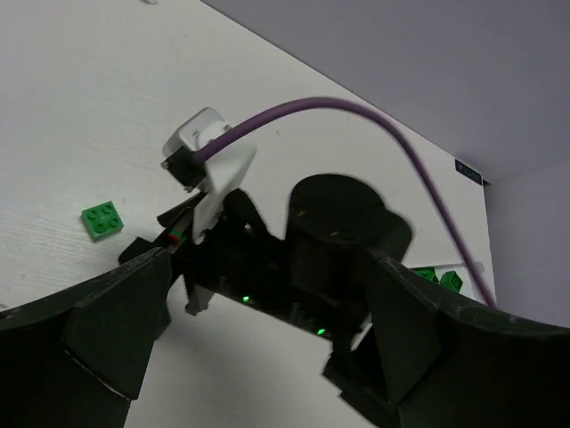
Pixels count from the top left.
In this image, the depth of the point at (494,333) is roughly 6.1 cm.
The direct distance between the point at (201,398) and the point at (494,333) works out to 39.9 cm.
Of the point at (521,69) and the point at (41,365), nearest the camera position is the point at (41,365).
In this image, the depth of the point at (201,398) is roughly 39.2 cm.
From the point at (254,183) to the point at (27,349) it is 44.8 cm.
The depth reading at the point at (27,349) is 6.6 cm.
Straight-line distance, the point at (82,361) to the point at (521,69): 74.0 cm.
